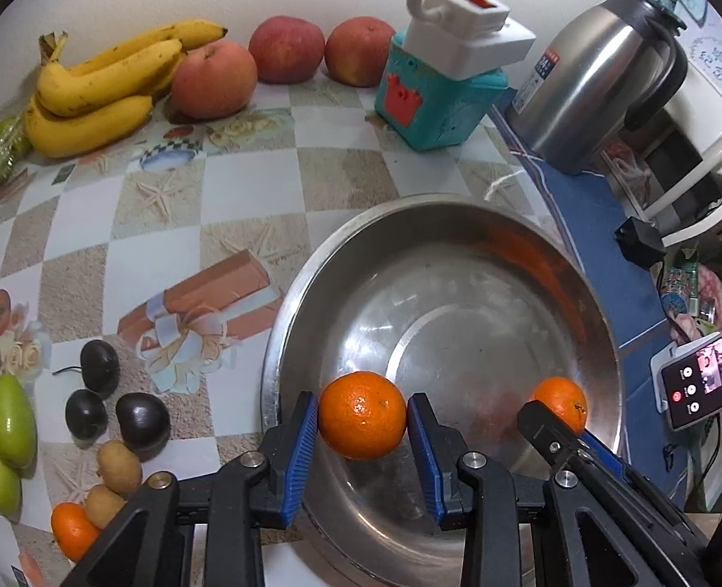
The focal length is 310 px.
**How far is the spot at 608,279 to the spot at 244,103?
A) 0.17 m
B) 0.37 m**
B)

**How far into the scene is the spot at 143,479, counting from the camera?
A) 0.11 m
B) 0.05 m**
A)

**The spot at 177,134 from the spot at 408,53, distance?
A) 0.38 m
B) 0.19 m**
B)

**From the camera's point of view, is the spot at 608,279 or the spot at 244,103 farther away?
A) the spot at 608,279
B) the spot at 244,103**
A)

